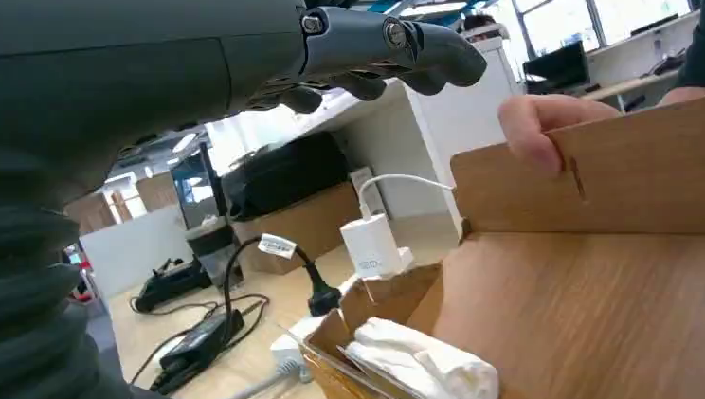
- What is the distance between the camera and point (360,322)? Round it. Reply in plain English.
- I'd say 26 cm.
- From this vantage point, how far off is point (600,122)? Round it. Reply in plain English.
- The depth is 19 cm.
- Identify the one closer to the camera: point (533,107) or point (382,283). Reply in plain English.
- point (533,107)
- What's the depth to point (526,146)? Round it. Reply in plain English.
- Close to 22 cm.
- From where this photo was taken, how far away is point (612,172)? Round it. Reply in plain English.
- Looks like 20 cm.
